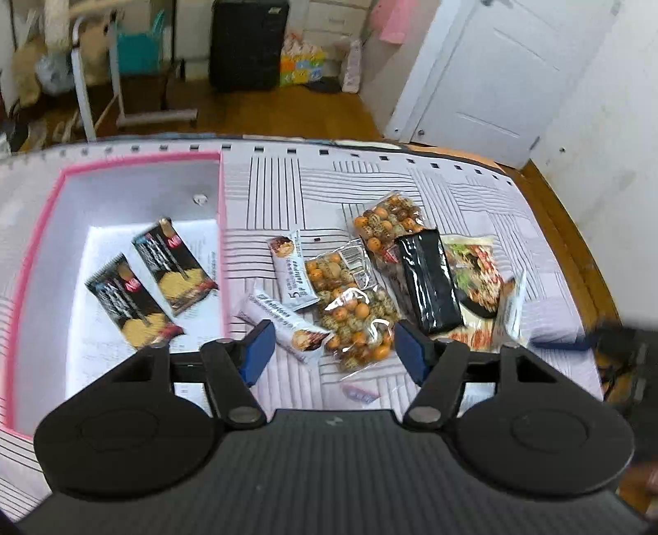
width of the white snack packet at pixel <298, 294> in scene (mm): 34
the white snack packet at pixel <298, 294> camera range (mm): 319
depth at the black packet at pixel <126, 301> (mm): 275
